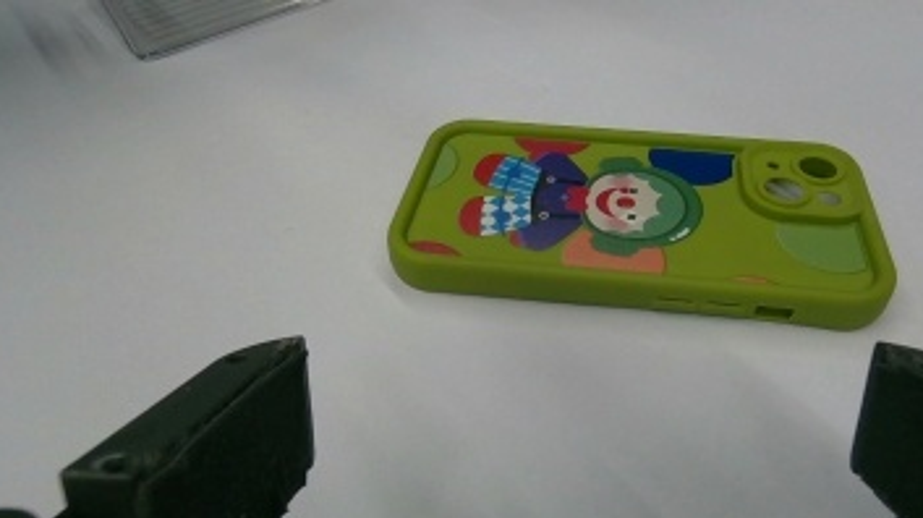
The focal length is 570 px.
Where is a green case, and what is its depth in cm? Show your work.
Pixel: (600, 215)
Edge pixels: (404, 196), (885, 241)
Span in the image = √((885 − 404)² + (241 − 196)²) = 483 px
Actual span ≈ 15.0 cm
Distance from the camera = focal length × actual span / span in the image = 570 × 15.0 / 483 = 17.7 cm
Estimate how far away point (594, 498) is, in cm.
13.6
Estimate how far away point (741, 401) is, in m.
0.150
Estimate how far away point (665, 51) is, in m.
0.269
